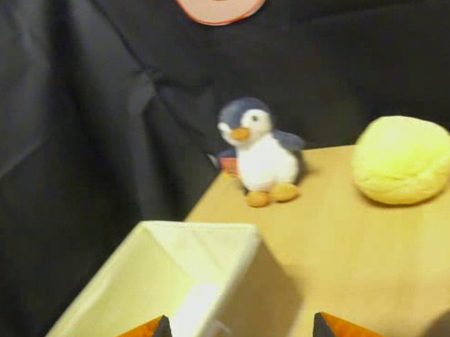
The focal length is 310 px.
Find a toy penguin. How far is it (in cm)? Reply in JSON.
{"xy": [269, 147], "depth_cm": 57.0}
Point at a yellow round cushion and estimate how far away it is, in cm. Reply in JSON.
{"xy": [405, 151], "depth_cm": 39.4}
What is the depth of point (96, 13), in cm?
77.5
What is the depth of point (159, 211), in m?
1.011
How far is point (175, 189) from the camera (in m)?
1.046
